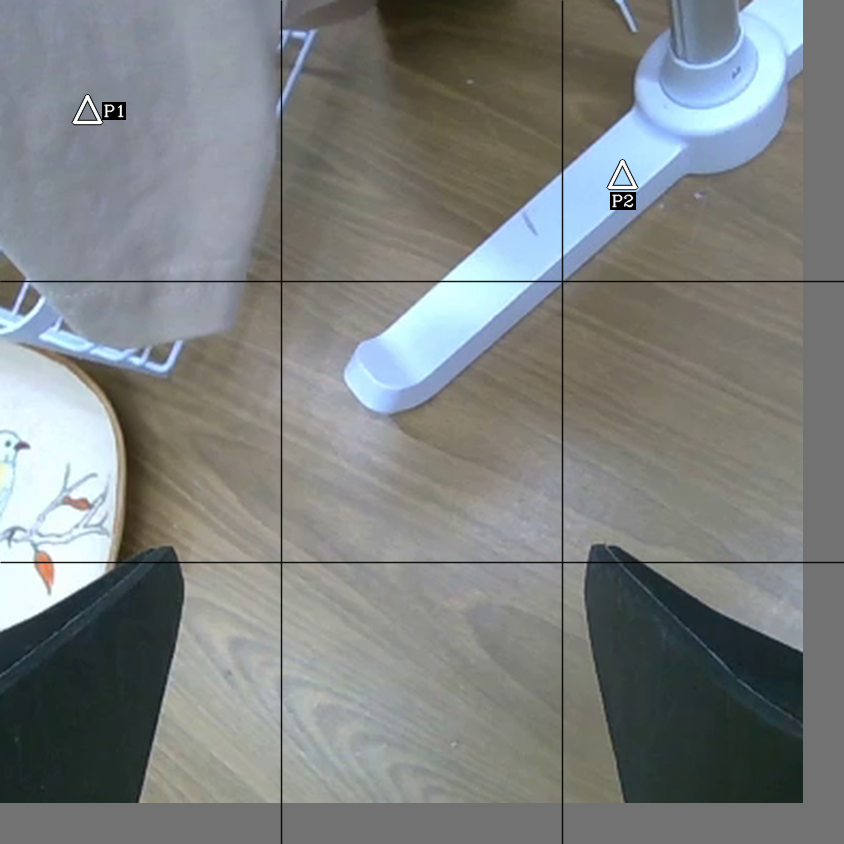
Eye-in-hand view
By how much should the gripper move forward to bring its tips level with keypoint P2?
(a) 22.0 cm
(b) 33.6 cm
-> a
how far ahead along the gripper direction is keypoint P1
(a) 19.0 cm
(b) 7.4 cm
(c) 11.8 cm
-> c
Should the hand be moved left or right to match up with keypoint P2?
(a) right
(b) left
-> a
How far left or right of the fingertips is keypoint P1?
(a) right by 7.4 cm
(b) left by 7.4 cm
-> b
